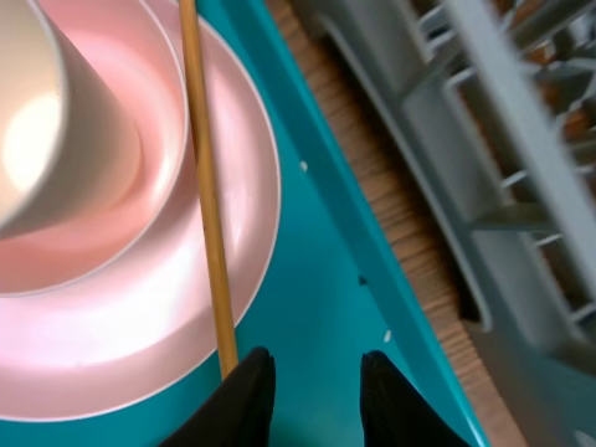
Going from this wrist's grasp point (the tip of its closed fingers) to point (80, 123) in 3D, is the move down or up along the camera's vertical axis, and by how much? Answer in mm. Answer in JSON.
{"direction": "up", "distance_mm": 59}

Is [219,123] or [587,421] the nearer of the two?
[587,421]

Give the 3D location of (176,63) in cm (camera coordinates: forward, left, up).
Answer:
(17.3, 5.1, 6.7)

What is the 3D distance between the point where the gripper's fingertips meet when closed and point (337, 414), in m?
0.114

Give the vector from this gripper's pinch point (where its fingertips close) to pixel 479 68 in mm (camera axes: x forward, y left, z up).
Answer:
(0, -40, 72)

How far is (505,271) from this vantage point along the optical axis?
143mm

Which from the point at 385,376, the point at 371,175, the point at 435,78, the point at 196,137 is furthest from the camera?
the point at 371,175

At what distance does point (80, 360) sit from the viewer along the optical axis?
0.605 ft

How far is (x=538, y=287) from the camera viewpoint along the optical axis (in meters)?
0.137

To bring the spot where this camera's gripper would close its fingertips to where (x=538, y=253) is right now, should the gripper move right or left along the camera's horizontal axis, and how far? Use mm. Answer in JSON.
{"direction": "right", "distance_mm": 79}

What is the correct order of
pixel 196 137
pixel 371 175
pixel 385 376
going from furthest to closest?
pixel 371 175 > pixel 196 137 > pixel 385 376

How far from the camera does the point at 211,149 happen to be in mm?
176

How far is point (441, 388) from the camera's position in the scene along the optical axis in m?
0.182

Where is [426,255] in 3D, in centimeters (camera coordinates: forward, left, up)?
(19.5, -6.3, -1.6)

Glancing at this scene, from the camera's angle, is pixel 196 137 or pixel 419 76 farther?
pixel 196 137

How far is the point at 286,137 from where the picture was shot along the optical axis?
19.1 cm

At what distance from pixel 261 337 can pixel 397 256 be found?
0.076 m

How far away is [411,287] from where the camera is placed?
0.639 feet

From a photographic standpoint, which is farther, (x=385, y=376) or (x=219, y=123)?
(x=219, y=123)

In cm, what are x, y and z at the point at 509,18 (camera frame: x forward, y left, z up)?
(18.9, -10.3, 10.0)

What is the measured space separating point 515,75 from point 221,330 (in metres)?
0.139

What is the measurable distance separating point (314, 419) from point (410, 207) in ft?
0.366

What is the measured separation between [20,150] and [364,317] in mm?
169

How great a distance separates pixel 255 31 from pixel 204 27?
2.3 cm

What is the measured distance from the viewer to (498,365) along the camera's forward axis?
0.181m

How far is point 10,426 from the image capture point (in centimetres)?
18.9

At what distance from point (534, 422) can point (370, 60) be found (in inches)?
6.91
